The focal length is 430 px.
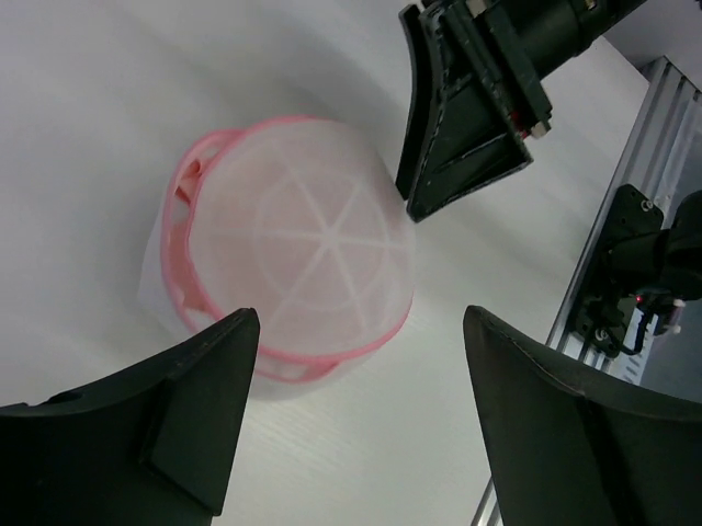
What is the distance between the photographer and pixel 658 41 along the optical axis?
0.56 metres

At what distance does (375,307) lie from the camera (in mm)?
278

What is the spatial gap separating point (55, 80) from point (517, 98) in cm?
31.8

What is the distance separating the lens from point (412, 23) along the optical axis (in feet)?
0.82

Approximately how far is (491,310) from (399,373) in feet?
0.38

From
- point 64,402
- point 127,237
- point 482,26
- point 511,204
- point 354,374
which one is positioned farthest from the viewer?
point 511,204

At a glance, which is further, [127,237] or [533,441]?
[127,237]

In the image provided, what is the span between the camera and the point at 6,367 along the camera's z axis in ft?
0.90

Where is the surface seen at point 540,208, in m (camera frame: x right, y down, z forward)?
(0.198, -0.059, 0.460)

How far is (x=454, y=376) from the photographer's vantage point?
0.40 meters

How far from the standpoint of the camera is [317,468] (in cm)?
33.9

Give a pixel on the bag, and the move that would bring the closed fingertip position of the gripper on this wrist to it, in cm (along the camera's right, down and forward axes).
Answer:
(296, 247), offset (-3.7, -2.9, 10.6)

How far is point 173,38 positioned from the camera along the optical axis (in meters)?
0.34

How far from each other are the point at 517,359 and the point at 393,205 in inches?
8.11

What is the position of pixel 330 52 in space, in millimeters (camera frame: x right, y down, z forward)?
(-24, -194, 391)

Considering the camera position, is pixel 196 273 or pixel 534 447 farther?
pixel 196 273

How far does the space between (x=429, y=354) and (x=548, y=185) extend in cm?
23.7

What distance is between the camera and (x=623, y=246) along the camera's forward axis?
454 millimetres
